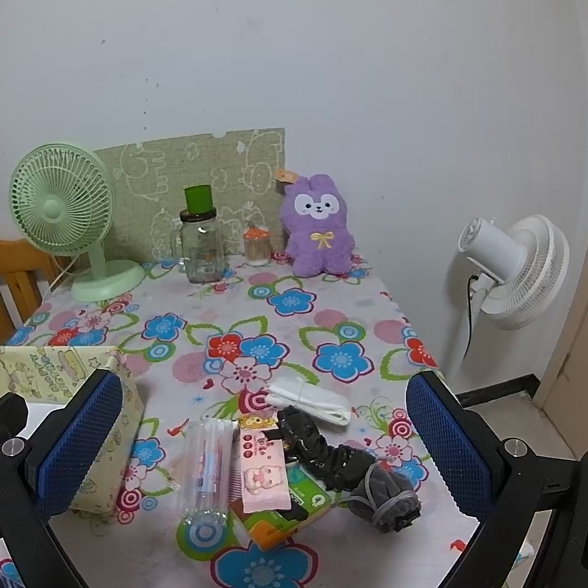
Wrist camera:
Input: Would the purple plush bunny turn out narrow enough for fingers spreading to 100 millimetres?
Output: No.
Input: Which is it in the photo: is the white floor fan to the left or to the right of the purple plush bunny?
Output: Right.
